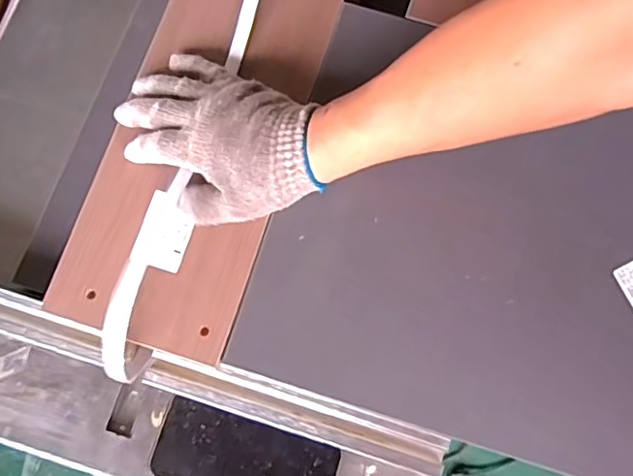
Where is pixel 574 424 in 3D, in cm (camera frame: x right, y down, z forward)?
(20.1, 14.3, 44.2)

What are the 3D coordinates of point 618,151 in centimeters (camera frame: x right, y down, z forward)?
(26.0, -7.4, 47.1)

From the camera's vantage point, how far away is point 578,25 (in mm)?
271

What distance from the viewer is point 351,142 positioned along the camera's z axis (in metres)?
0.394

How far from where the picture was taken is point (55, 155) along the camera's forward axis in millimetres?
562

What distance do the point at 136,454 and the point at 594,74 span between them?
470 millimetres

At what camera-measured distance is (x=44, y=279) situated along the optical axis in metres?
0.532

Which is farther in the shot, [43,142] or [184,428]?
[43,142]

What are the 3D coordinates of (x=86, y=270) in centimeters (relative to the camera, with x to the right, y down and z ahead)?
(-18.6, 2.5, 47.4)

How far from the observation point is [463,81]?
320 mm

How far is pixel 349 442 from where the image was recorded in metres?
0.464

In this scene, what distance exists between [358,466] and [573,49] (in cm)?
38.8

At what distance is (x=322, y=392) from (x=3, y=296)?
0.280m

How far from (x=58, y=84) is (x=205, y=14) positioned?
0.181 m

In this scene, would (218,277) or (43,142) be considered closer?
(218,277)

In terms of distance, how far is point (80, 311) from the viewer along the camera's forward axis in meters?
0.467

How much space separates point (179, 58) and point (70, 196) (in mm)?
178

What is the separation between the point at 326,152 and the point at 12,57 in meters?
0.378

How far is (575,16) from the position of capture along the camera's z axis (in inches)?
10.63

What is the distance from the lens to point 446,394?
0.454 meters
